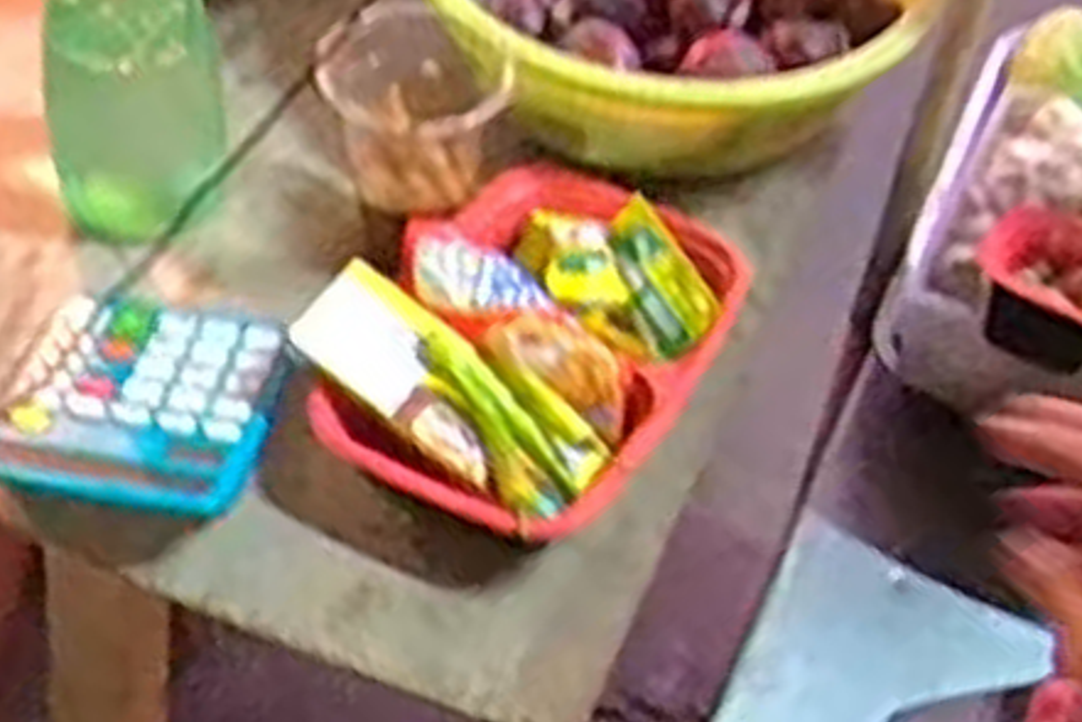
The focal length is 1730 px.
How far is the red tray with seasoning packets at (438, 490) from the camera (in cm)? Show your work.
Edges: (624, 187), (434, 508)
Physical size ≈ 17.4 cm
Apparent size = √((624 − 434)² + (508 − 187)²) = 373 px
Depth = focal length × physical size ÷ apparent size = 1730 × 17.4 ÷ 373 = 80.7 cm
